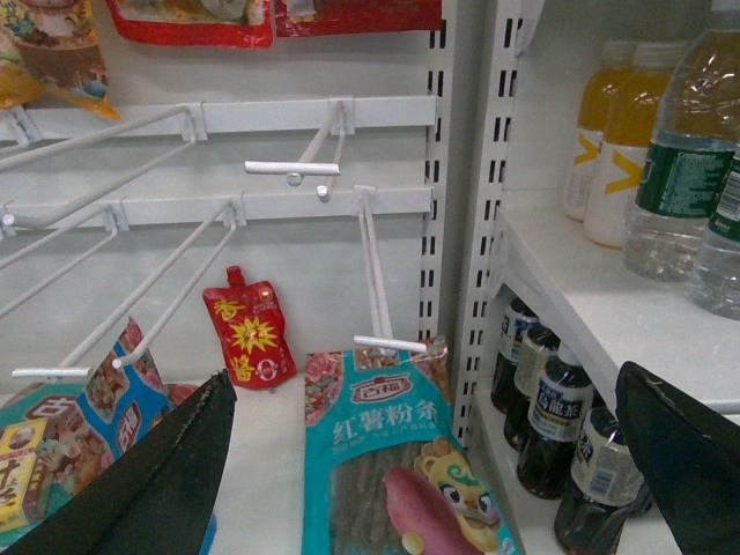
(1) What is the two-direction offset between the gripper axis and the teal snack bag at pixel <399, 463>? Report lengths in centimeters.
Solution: right: 1.1 centimeters / down: 32.2 centimeters
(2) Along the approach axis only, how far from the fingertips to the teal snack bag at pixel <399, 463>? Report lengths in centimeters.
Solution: 24.4 centimeters
